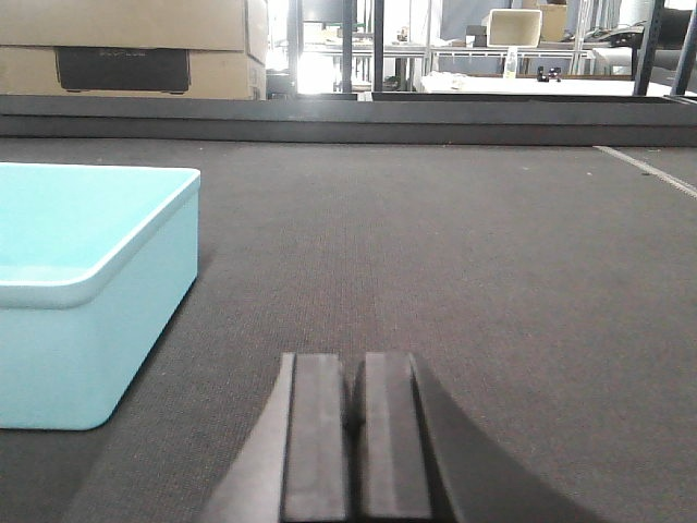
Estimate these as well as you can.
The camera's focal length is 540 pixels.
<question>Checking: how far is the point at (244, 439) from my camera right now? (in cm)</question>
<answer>30.7 centimeters</answer>
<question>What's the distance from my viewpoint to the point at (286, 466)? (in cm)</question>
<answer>8.0 centimeters</answer>
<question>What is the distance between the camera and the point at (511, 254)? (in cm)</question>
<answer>56.4 centimeters</answer>
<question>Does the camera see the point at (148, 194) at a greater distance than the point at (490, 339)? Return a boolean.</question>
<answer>true</answer>
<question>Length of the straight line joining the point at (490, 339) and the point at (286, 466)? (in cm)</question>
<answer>35.1 centimeters</answer>
